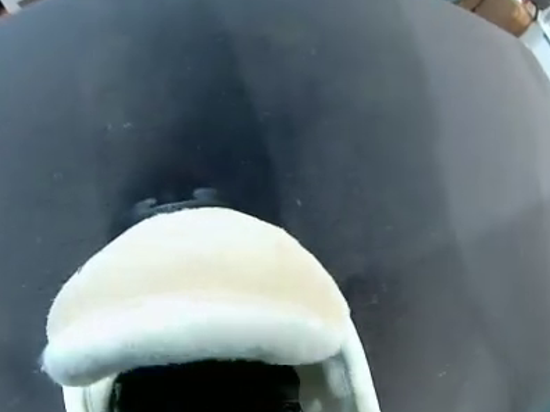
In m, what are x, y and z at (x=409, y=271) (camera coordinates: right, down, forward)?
(0.088, 0.040, 0.172)

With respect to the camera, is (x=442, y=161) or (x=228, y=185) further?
(x=442, y=161)

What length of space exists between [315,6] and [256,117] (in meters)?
0.14

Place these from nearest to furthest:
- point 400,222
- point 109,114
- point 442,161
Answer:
1. point 109,114
2. point 400,222
3. point 442,161

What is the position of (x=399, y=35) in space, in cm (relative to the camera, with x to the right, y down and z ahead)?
(12.9, -16.1, 23.2)

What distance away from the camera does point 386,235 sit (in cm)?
17.3

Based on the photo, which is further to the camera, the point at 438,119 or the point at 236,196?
the point at 438,119

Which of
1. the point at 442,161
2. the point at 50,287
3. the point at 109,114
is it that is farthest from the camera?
the point at 442,161

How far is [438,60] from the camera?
0.24 meters

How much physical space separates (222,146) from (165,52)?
8.2 centimetres

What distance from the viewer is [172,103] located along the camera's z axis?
0.16 meters

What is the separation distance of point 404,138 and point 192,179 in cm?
15.1

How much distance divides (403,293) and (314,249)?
0.225 ft

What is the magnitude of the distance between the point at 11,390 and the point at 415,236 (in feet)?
0.90

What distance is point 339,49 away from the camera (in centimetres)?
20.4

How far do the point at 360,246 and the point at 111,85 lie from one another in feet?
0.60

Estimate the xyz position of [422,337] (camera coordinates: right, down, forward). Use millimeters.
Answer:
(104, 84, 165)

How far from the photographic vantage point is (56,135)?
0.454ft

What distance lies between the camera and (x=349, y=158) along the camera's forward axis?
0.18m

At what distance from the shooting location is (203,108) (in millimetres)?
164

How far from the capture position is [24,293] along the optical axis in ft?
0.37

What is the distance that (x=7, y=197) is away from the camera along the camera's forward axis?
0.399 ft

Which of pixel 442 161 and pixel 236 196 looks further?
pixel 442 161
